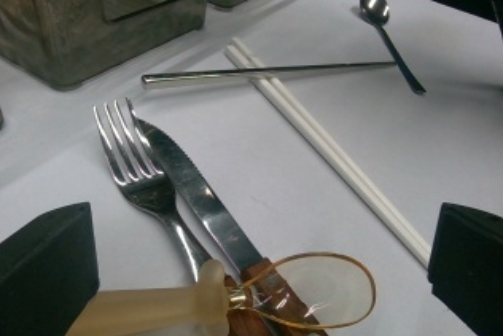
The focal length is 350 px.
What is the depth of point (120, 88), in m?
0.216
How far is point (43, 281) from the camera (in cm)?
6.6
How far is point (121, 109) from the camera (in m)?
0.202
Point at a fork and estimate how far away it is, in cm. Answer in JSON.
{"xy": [142, 182], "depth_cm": 16.3}
